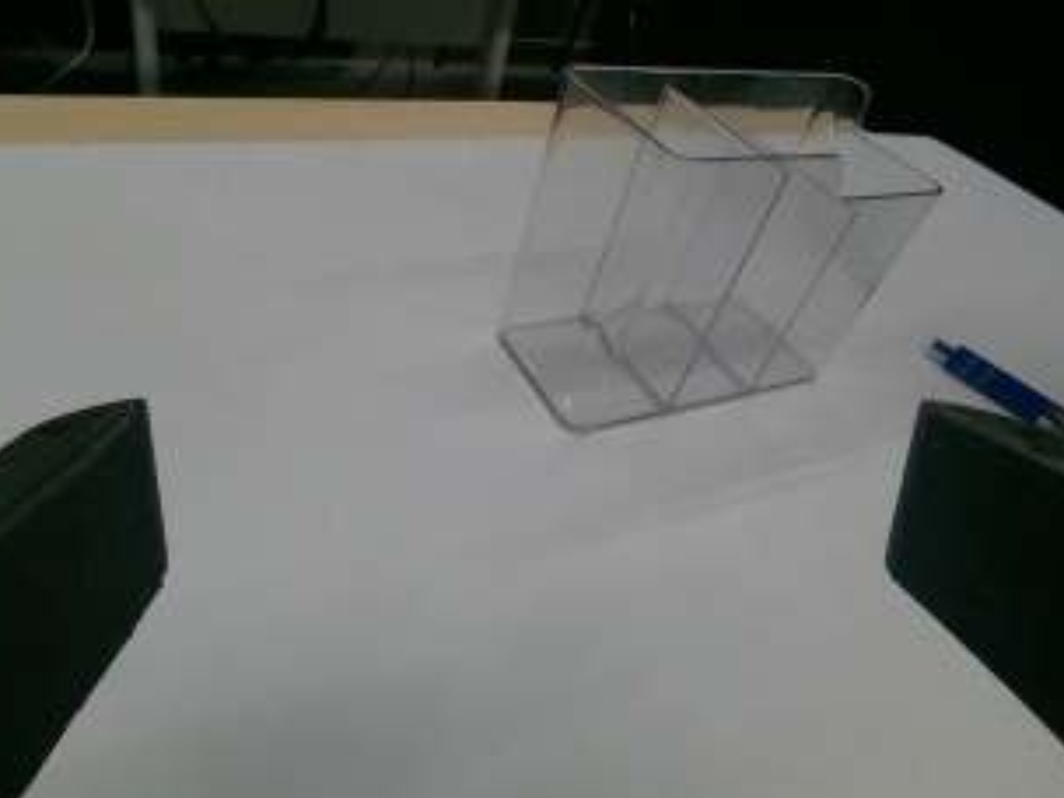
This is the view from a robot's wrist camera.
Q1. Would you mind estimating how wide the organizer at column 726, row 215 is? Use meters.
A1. 0.132 m

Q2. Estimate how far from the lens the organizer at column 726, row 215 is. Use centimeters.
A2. 21.2 cm

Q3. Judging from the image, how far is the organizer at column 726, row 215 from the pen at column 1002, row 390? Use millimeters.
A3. 198 mm

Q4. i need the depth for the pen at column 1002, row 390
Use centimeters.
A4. 32.5 cm

